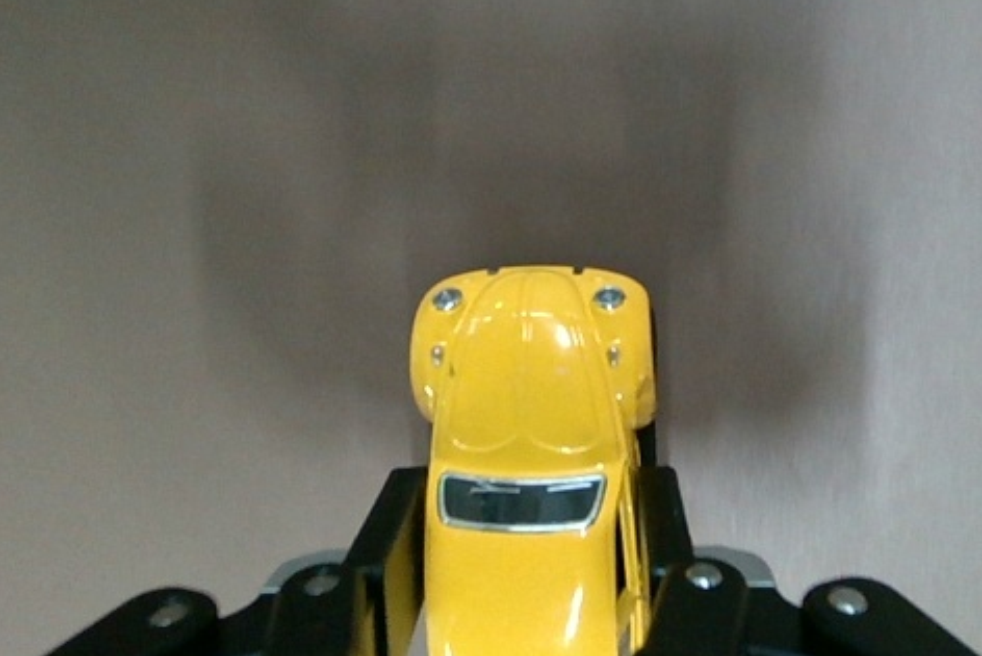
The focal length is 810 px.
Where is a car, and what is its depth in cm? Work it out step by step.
Location: (533, 373)
Endpoints: (427, 487), (635, 487)
Span in pixels = 635 − 427 = 208 px
Actual span ≈ 3.7 cm
Depth = focal length × actual span ÷ span in pixels = 810 × 3.7 ÷ 208 = 14.4 cm
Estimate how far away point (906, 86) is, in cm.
15.4
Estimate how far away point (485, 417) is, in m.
0.143
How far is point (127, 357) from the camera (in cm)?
18.3
